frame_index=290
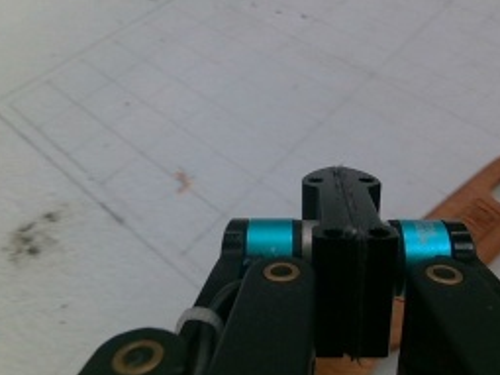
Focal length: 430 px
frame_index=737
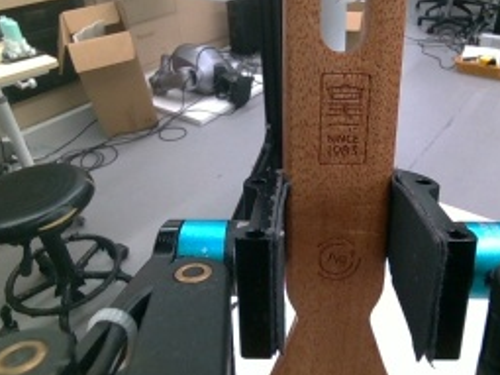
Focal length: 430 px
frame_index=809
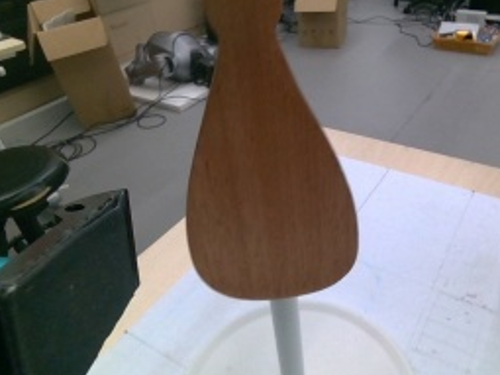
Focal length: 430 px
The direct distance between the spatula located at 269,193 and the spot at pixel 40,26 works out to 243 cm.
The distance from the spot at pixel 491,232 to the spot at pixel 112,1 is 268 cm.
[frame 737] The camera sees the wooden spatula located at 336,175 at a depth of 9 cm.
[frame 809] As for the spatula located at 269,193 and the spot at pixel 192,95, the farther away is the spot at pixel 192,95.
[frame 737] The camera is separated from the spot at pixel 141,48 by 278 cm.
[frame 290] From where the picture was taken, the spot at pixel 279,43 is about 21 cm away.
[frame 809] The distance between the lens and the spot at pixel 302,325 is 41 cm.
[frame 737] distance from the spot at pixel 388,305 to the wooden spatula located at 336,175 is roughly 48 cm
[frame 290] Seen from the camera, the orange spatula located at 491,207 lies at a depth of 14 cm.
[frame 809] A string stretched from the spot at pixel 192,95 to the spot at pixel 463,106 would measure 144 cm.
